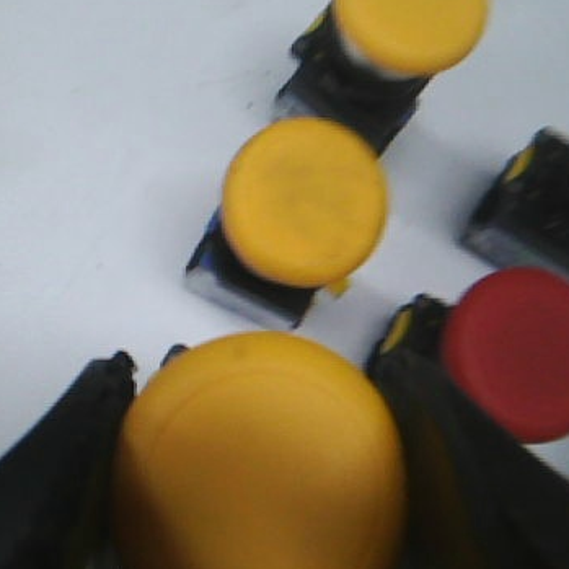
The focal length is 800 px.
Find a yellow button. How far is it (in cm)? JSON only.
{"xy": [258, 481], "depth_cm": 10.2}
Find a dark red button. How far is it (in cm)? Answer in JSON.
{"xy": [522, 343], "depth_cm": 17.4}
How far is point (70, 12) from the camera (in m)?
0.262
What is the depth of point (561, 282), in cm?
18.0
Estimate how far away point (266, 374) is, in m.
0.106
